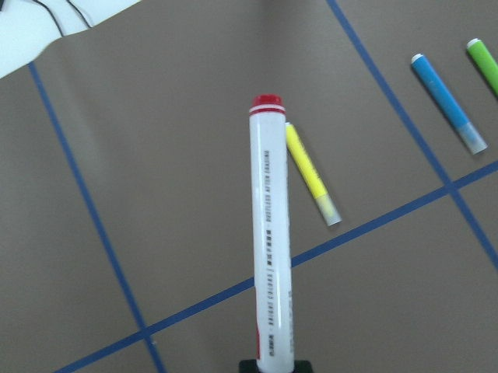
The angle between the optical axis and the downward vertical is 11°.
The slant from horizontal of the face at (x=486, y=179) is 0°.
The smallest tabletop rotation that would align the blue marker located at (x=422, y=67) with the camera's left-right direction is 61°.
